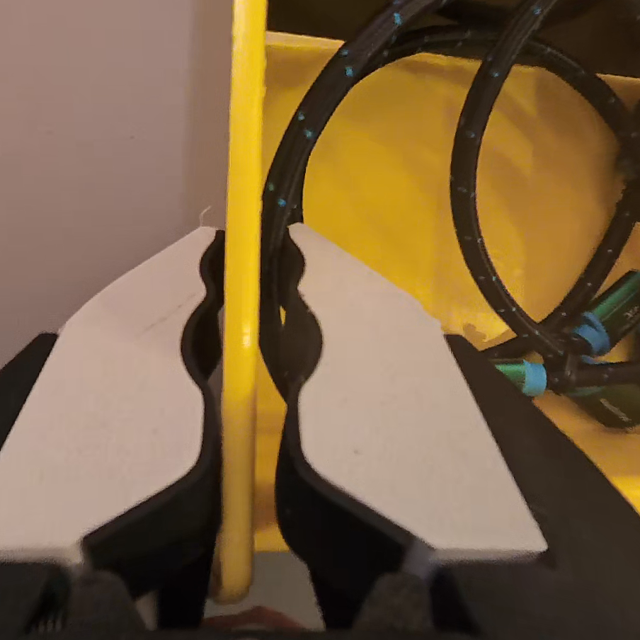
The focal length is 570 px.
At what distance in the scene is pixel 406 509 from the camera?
70mm

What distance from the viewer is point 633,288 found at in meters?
0.204

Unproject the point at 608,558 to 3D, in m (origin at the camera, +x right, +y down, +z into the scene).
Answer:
(0.030, 0.025, 0.068)

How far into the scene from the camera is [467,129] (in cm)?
13.8

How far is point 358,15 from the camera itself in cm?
17.0

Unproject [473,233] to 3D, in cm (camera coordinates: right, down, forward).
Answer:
(3.8, -2.3, 15.1)

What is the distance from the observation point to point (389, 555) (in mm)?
67

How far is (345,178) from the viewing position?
19.2 centimetres

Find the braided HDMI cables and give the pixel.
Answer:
(494,132)

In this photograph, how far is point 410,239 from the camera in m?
0.198

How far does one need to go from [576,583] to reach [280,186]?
0.087 meters

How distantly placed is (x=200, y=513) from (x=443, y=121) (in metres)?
0.170

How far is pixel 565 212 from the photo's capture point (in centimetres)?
21.4

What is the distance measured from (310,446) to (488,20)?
151 millimetres
